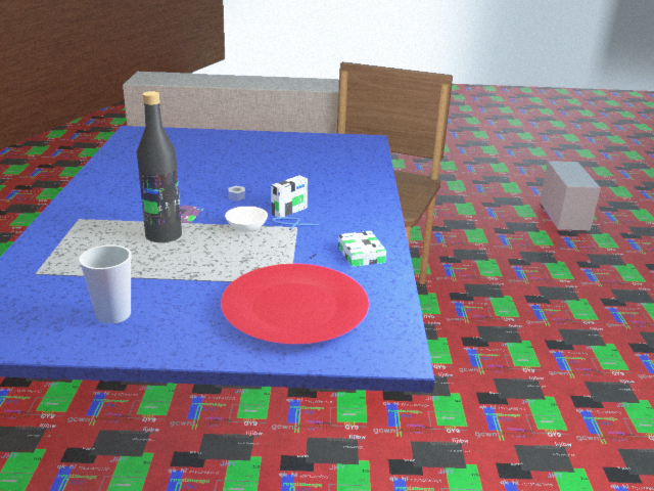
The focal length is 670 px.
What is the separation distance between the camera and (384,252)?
1334mm

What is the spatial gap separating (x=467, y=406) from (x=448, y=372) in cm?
16.8

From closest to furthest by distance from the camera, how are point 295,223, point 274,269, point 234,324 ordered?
point 234,324 → point 274,269 → point 295,223

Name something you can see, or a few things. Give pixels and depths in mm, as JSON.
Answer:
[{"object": "box", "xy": [289, 196], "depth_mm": 1509}, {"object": "bottle", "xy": [158, 177], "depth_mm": 1319}, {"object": "card", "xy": [189, 213], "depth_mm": 1518}]

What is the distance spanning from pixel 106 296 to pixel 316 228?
1.701 feet

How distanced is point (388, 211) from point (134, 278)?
0.608 meters

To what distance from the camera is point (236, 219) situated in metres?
1.472

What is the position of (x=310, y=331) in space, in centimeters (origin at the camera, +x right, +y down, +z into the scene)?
(-2.8, 14.3, 110.9)

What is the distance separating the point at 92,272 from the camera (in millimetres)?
1072

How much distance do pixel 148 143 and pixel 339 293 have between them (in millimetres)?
470

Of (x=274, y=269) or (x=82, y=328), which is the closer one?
(x=82, y=328)

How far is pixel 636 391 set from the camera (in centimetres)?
219.2

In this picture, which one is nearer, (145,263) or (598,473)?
(145,263)

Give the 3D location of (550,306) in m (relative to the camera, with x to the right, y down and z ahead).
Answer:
(0.875, 0.238, 2.630)

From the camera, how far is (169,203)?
1.352 metres

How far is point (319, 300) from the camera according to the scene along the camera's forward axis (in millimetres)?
1205

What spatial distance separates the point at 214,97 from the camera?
2671 mm

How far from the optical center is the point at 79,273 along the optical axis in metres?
1.267
